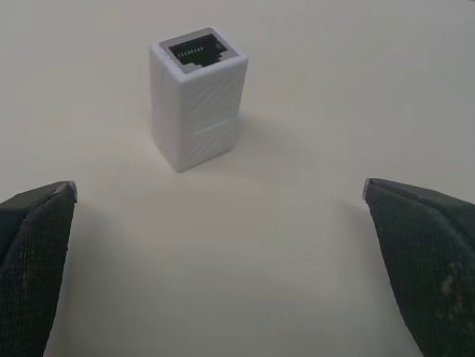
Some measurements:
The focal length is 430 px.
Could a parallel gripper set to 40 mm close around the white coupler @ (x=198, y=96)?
Yes
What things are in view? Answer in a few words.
white network coupler, two gripper fingers, pale tabletop
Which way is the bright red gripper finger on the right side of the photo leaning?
The finger on the right isn't bright red; it's dark, nearly black, and its tip leans to the left.
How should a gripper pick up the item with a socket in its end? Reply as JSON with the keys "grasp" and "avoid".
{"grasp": "close the fingers gently on two opposite flat sides", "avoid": "poking into the open socket or its metal contacts"}
